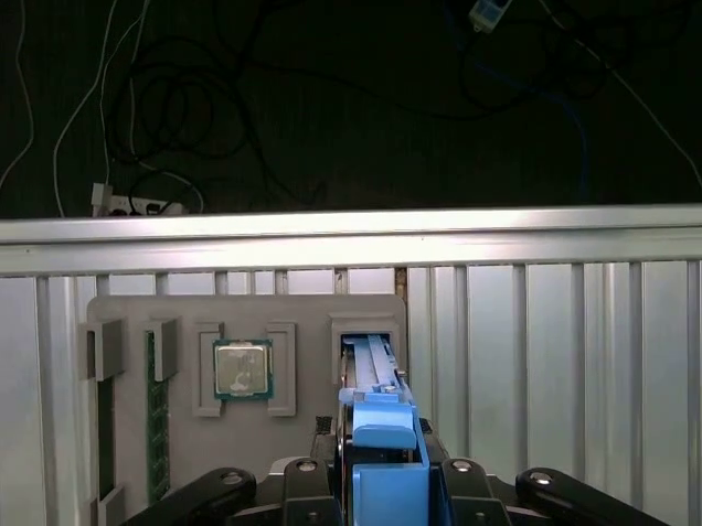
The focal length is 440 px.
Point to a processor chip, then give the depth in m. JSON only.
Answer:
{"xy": [241, 368], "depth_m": 0.271}

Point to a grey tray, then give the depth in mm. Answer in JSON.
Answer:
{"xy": [307, 311], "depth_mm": 283}

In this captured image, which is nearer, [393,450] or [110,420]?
[393,450]

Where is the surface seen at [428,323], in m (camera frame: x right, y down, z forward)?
(0.052, 0.041, 0.293)

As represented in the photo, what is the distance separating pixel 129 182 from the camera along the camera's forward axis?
3.687 ft

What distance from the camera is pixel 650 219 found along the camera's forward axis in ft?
0.96

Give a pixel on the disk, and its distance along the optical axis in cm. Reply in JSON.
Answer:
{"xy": [385, 422], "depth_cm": 12.7}

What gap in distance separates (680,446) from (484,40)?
1.09 m

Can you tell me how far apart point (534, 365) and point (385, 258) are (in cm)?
12.5

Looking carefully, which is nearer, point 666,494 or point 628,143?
point 666,494

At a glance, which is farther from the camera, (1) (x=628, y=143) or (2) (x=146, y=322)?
(1) (x=628, y=143)

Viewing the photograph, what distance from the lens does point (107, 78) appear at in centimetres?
113.0

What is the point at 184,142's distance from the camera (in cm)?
112.3

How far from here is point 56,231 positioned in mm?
288

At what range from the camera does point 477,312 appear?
294mm

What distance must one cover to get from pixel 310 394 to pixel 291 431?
0.03 meters

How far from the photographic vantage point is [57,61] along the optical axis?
1134 millimetres

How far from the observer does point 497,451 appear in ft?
0.97

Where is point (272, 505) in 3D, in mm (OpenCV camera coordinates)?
(-18, 55, 97)

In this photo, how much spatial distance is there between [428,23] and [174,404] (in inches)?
44.90
